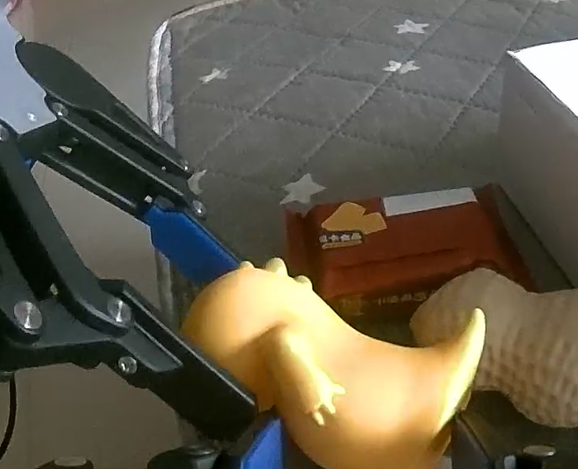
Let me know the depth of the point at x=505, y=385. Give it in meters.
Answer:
0.17 m
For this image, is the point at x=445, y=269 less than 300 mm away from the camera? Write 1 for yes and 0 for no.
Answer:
1
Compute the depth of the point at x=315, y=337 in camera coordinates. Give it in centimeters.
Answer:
15 cm
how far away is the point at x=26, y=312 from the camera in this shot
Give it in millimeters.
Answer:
118 mm
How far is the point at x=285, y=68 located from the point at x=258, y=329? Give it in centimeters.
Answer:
25 cm
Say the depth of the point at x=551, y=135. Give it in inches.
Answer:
8 in
